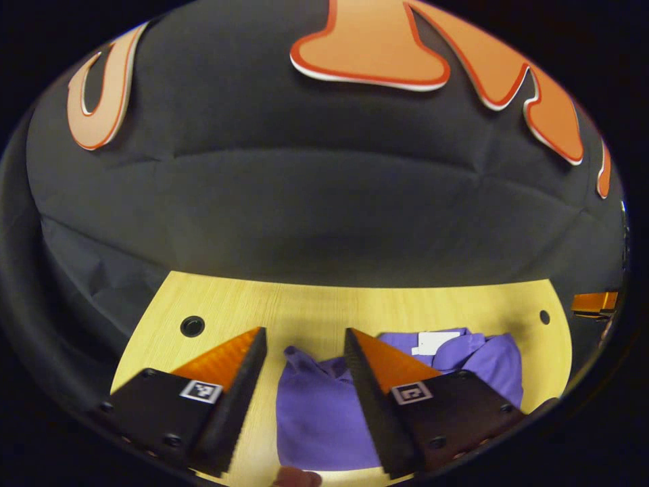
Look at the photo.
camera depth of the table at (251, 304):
15.1in
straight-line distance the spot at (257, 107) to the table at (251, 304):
14.5in
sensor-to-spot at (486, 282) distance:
15.9in
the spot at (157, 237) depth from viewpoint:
12.0in
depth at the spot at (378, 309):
15.0in
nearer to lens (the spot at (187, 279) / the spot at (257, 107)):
the spot at (257, 107)
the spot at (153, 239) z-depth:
12.2in
